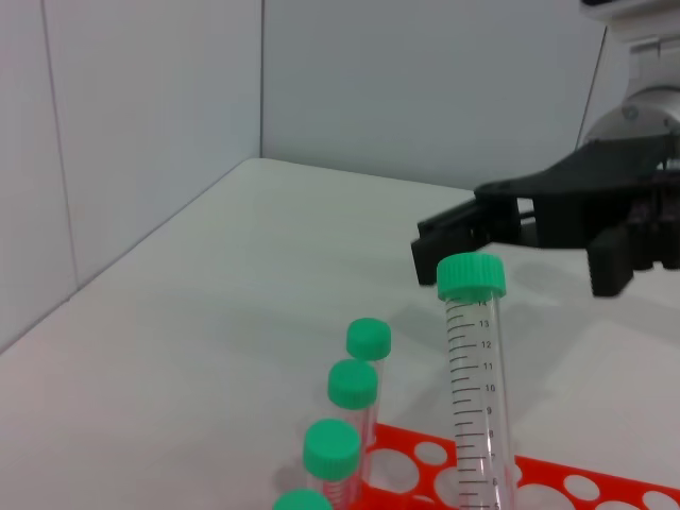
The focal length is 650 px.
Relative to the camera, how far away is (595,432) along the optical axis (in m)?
0.428

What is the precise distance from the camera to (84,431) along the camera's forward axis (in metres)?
0.392

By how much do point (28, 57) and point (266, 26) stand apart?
409 mm

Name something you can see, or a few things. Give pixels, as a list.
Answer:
- held tube [475, 384]

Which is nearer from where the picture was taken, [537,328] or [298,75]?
[537,328]

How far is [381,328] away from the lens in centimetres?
30.3

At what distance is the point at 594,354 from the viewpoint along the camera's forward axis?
50.7cm

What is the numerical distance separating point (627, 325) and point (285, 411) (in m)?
0.308

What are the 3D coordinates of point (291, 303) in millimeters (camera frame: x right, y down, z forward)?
(-34, 38, 537)

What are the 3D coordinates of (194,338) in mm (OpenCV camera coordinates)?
(-103, 60, 484)

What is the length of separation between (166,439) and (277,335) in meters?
0.129

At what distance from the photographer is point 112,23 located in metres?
0.503

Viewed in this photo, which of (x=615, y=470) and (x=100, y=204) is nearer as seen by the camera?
(x=615, y=470)

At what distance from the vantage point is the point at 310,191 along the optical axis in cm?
75.7

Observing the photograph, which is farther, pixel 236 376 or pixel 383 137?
pixel 383 137

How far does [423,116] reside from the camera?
0.786 metres

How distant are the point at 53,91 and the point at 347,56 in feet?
1.332

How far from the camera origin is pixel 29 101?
1.417 ft
